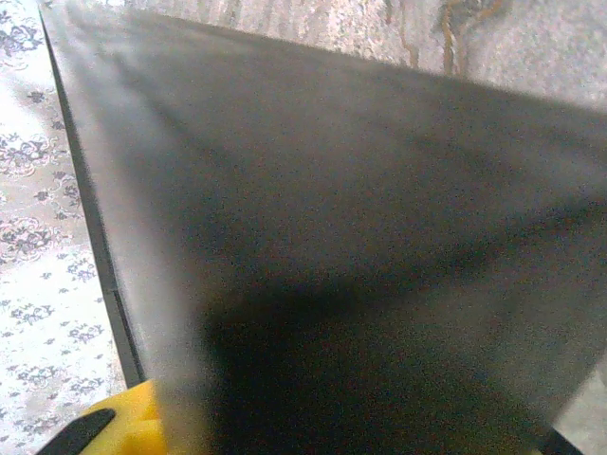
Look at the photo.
The depth of pixel [404, 393] is 0.074 m.
The distance between the lens and pixel [43, 30] is 0.364 m.
In the real scene, pixel [276, 40] and pixel [439, 91] are separated by 0.110 m, point to point.
